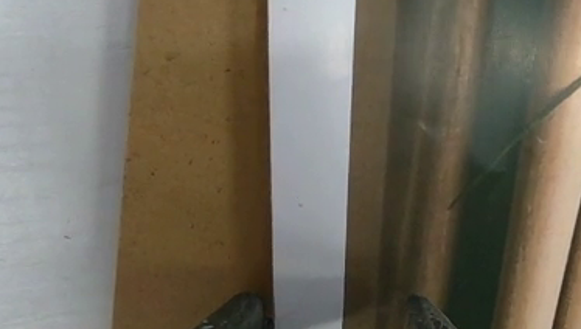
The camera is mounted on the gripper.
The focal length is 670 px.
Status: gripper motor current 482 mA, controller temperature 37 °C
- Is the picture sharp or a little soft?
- A little soft
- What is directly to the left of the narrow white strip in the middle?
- A brown board
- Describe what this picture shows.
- A close view of a white strip over a brown board, with a white surface on the left, brown tube-like shapes on the right and two dark gripper tips at the bottom edge.
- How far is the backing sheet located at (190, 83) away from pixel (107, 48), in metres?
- The vector from the backing sheet located at (190, 83) to pixel (107, 48) has a length of 0.015 m.
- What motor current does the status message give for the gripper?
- 482 mA
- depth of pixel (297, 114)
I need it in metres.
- From where the picture was taken, pixel (297, 114) is about 0.131 m away.
